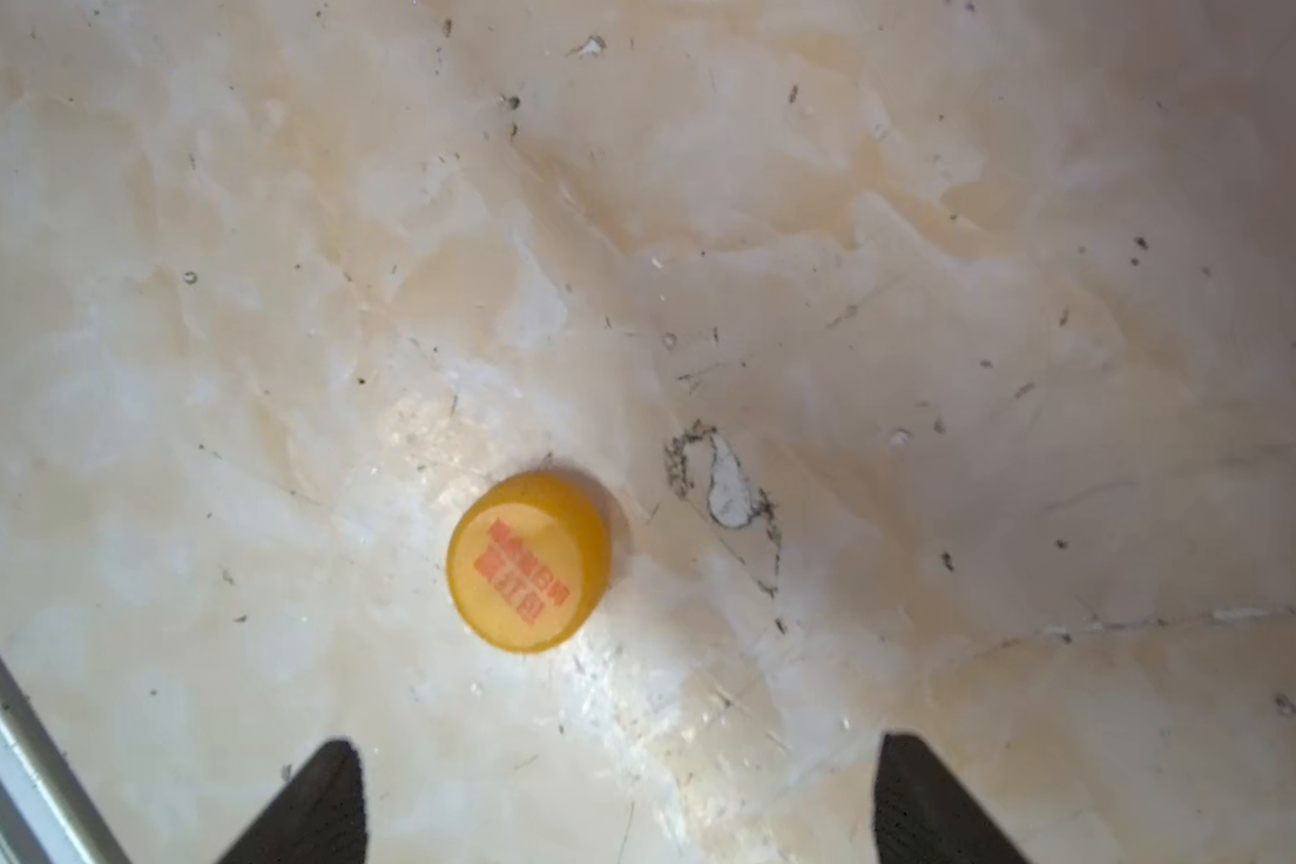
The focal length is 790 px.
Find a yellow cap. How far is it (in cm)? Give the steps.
Location: (530, 560)
Edge pixels: (458, 612), (603, 514)
Apparent size = √((603 − 458)² + (612 − 514)²) = 175 px
Real size ≈ 3.2 cm
Distance = focal length × real size ÷ apparent size = 790 × 3.2 ÷ 175 = 14.4 cm
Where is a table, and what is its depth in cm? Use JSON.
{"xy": [1011, 80], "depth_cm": 14.0}
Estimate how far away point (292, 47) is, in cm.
16.5
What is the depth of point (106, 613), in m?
0.176
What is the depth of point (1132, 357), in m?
0.138
